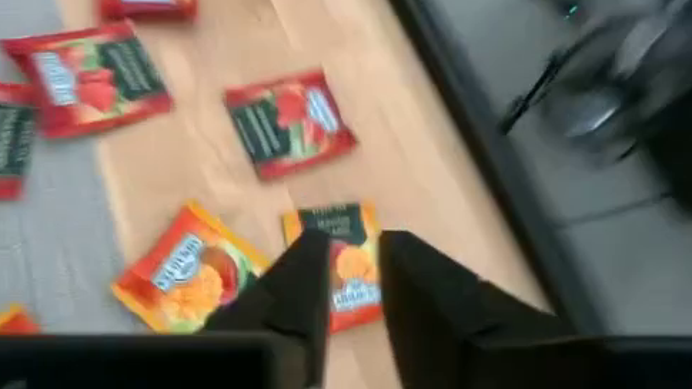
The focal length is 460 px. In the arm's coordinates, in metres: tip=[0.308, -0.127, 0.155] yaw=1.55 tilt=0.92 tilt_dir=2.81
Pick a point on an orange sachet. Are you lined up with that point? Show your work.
Orange sachet: at (341, 251)
Spot straight below the gripper: (214, 333)
Gap right in the picture ~ 0.074 m
Gap up in the picture ~ 0.054 m
Picture right, in the arm's axes = (cos(yaw), sin(yaw)) = (cos(1.55), sin(1.55)) = (0.021, 1.000)
Picture up, in the arm's axes = (-sin(yaw), cos(yaw)) = (-1.000, 0.021)
Move = gap right * picture right + gap up * picture up = 0.074 * (0.021, 1.000) + 0.054 * (-1.000, 0.021) = (-0.052, 0.075) m
Goal = tip + move = (0.308, -0.127) + (-0.052, 0.075) = (0.256, -0.052) m
Distance to move = sqrt((-0.052)**2 + 0.075**2) = 0.091 m
Lined up (within 0.02 m)? 0.091 >= 0.02, so no
